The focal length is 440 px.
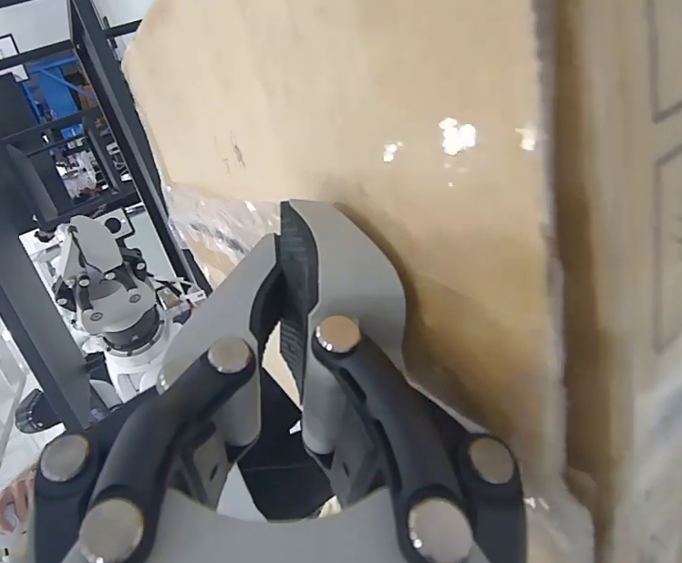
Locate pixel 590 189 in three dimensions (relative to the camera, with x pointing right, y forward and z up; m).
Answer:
(0.038, 0.067, 0.013)

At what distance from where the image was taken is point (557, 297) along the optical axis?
0.080 metres

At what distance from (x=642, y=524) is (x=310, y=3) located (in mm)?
138

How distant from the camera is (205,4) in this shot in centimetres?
14.2

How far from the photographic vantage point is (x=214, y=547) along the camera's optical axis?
59 millimetres

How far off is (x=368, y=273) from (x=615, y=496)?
0.213 ft

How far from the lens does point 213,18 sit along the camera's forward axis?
0.467 ft

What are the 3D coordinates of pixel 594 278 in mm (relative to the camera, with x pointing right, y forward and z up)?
(41, 75, 0)

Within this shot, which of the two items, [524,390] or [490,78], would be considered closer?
[490,78]

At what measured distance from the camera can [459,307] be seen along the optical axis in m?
0.100

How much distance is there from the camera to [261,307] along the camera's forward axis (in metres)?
0.101

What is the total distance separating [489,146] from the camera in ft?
0.243

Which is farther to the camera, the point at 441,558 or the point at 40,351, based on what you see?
the point at 40,351

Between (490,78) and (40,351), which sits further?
(40,351)

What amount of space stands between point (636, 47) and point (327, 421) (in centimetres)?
8.2

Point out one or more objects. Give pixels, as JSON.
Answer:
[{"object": "tape", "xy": [201, 214]}]

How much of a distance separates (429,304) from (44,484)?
8.1 centimetres

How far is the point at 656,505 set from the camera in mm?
106
